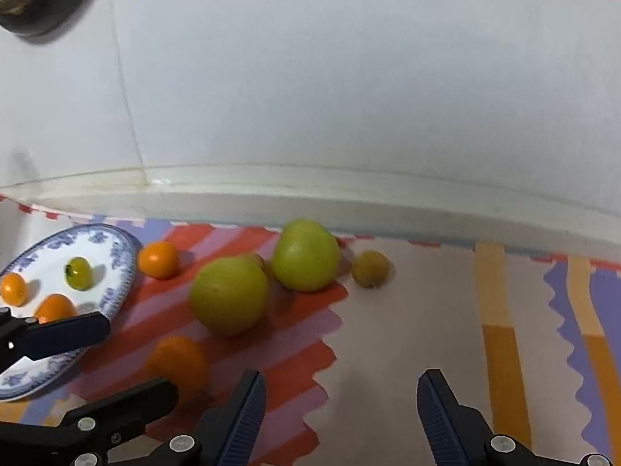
Prompt: Would you say the yellow-green fruit at pixel 307,253 is narrower than 8 centimeters? Write 1 for yes and 0 for no.
Response: 1

Prompt: In the frame, is the yellow-green fruit at pixel 307,253 to the right or to the left of the orange at pixel 175,359?
Response: Right.

Prompt: Which side is the yellow-green fruit at pixel 307,253 on compared to the blue-and-white plate at pixel 110,250 in the image, right or left?
Response: Right.

Prompt: which way does the blue-and-white plate at pixel 110,250 move in the image to get to the orange at pixel 175,359, up or down?
Response: Down.

Prompt: If the gripper picked up the orange at pixel 175,359, would it bring it closer to the camera or farther from the camera to place it at the blue-and-white plate at pixel 110,250?
Response: Farther.

Prompt: vertically in the picture, does the yellow-green fruit at pixel 307,253 go down or up to reach the orange at pixel 175,359?
Response: Down.

